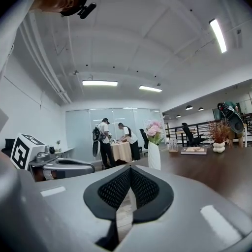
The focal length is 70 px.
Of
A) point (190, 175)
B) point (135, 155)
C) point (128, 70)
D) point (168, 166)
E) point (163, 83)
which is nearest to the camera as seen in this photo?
point (190, 175)

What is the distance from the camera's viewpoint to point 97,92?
10.997 ft

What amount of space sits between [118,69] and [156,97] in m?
3.013

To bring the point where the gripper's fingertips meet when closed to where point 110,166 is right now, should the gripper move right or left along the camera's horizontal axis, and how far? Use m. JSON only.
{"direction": "left", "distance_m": 0.486}

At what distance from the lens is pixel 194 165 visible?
1.075 ft

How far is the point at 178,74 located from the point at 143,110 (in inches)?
104.30

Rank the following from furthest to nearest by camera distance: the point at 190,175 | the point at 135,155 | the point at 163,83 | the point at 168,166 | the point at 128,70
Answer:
1. the point at 163,83
2. the point at 128,70
3. the point at 135,155
4. the point at 168,166
5. the point at 190,175

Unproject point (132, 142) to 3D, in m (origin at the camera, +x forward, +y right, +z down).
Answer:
(2.528, 0.227, 0.554)

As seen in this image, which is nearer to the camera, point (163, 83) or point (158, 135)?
point (158, 135)

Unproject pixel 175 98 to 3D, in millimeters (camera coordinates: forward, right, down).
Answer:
(3476, 2656, -1519)

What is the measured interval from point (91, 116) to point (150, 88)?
283.9 centimetres

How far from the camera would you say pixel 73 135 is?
9.114ft

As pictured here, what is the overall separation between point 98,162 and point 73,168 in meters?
3.318

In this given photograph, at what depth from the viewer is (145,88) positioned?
2.831 meters

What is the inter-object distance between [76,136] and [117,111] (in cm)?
213.3

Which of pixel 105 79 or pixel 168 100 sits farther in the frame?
pixel 168 100

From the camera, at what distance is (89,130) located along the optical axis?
3027mm

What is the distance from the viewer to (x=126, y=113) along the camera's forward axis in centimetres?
367.9

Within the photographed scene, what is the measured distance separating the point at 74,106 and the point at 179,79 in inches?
207.48

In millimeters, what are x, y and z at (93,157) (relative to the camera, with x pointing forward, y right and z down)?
(2905, -1398, 1312)

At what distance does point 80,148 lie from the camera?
279.3 cm

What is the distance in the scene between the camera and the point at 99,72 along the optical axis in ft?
8.004

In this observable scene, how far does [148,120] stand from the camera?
4.055 m

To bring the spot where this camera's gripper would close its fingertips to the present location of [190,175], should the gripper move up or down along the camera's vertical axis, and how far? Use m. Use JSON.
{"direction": "down", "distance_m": 0.202}

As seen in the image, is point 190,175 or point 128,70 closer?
point 190,175

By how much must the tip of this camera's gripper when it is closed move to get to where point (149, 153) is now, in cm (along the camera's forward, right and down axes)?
(28.0, 12.8, 9.6)

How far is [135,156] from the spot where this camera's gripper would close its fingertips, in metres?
2.565
